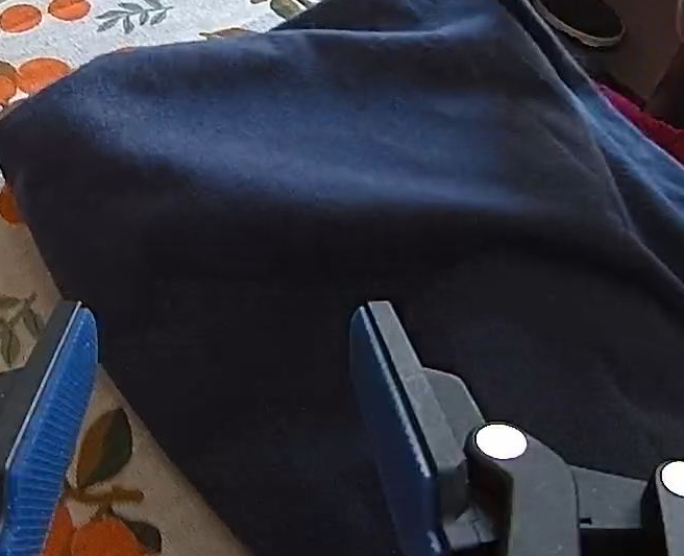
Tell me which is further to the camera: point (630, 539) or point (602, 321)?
point (602, 321)

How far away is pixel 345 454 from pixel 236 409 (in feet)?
0.10

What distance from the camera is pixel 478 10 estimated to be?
0.23 m

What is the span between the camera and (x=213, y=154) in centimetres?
17.8

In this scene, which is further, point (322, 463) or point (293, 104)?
point (293, 104)

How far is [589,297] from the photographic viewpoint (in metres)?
0.19

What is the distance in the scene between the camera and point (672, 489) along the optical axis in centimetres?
7.6

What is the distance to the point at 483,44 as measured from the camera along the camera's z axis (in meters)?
0.21

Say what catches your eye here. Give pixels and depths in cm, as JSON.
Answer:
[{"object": "navy garment", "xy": [395, 213], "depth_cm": 17.7}]

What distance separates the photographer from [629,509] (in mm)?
80

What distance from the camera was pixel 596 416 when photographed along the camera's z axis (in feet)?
0.56

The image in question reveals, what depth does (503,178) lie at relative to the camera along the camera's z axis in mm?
192

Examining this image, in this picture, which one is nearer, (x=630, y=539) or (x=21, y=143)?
(x=630, y=539)

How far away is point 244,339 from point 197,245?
2.8 centimetres

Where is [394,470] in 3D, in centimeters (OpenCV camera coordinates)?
(0.8, 2.8, 9.1)

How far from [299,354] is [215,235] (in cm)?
3.9

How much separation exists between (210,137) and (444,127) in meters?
0.07

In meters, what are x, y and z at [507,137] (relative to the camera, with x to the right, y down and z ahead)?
(0.054, -0.043, 0.200)
